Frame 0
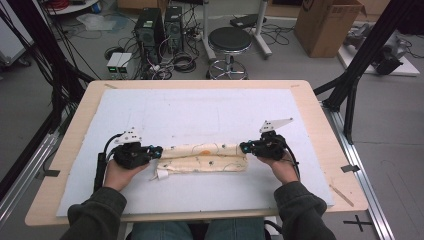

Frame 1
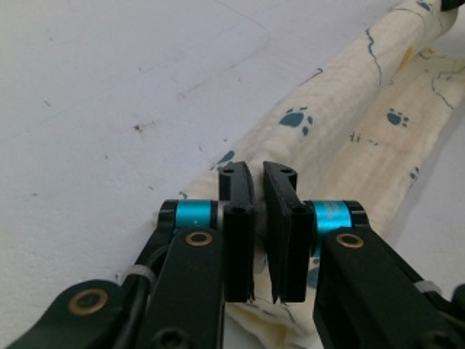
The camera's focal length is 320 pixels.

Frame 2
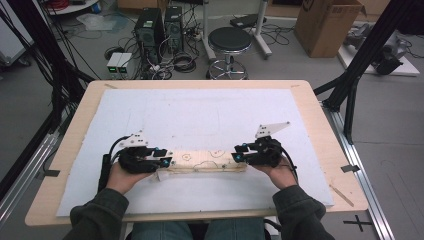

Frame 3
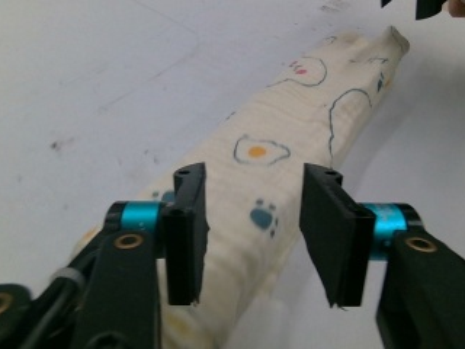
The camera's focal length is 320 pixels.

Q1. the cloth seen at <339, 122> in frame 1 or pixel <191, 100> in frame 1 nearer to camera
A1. The cloth seen at <339, 122> in frame 1 and pixel <191, 100> in frame 1 differ in depth, and the closer of them is the cloth seen at <339, 122> in frame 1.

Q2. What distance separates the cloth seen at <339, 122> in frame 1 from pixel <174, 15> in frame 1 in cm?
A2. The estimated distance from pixel <174, 15> in frame 1 to the cloth seen at <339, 122> in frame 1 is 18.8 centimeters.

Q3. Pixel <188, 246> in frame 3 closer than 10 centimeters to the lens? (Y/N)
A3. Y

